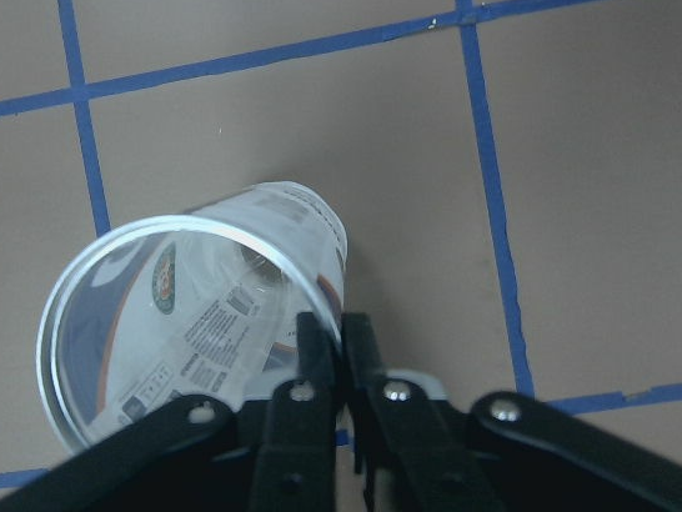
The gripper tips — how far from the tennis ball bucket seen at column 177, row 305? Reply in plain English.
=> About 3.6 inches.
